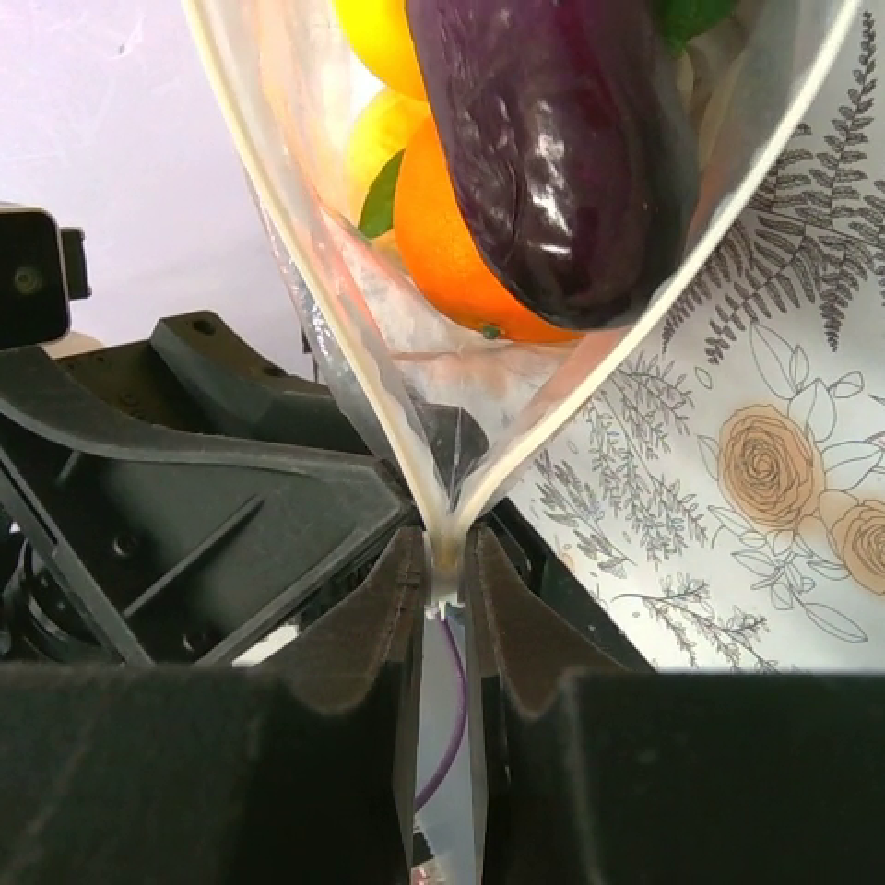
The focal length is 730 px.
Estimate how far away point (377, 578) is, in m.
0.11
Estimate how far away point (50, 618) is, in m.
0.22
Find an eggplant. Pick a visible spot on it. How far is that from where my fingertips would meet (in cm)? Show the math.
Where the fingertips would meet: pixel (447, 544), depth ≈ 14.9 cm
Eggplant: pixel (566, 133), depth ≈ 11.9 cm
Forward = object depth − fingertip depth = 11.9 − 14.9 = -3.0 cm
Right of the fingertips ≈ 2.0 cm
Down from the fingertips ≈ -7.2 cm
Distance = √(forward² + right² + down²) = √((-3.0)² + 2.0² + (-7.2)²) = 8.1 cm
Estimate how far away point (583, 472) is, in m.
0.32
